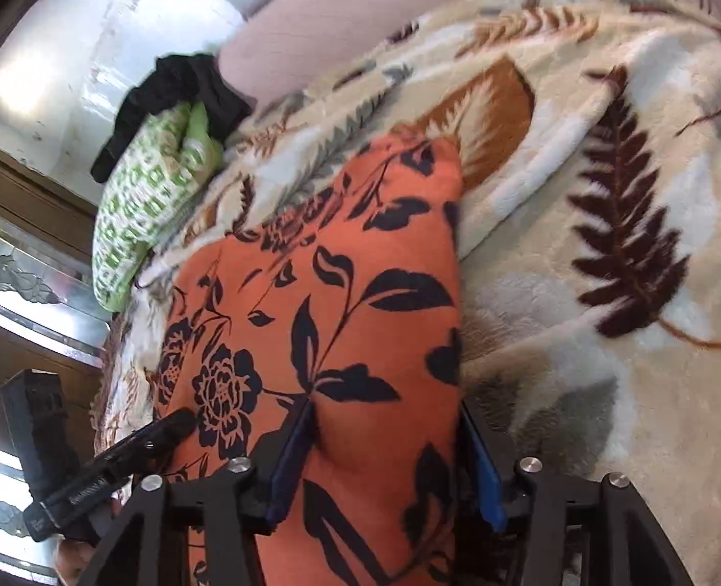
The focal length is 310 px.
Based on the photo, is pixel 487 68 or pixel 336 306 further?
pixel 487 68

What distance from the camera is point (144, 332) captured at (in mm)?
476

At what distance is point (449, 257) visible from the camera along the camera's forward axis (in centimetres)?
12.5

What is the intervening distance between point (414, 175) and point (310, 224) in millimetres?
75

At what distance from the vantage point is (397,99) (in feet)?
0.90

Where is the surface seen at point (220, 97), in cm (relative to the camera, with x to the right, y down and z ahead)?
(-25.4, -35.2, 44.1)

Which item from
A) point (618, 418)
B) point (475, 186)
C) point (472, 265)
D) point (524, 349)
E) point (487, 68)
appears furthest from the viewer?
point (487, 68)

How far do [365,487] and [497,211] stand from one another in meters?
0.15

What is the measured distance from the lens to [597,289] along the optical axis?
4.47 inches

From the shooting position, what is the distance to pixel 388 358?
10.6cm

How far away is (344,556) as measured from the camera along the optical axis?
78 mm

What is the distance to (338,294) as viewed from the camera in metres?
0.13

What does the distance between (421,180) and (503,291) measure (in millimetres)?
67

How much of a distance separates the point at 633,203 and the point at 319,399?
182 mm

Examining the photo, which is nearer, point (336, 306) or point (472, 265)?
point (336, 306)

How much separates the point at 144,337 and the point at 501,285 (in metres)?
0.57

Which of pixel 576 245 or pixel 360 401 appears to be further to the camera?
pixel 576 245

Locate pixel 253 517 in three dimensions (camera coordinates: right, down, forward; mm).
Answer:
(-28, 54, 59)

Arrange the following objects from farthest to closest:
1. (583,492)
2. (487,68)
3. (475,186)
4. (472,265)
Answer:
(487,68) → (475,186) → (472,265) → (583,492)

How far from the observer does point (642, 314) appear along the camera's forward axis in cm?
9.5

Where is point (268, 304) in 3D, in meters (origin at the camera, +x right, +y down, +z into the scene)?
(-0.049, 0.006, 0.163)

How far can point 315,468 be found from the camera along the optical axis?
0.332 feet
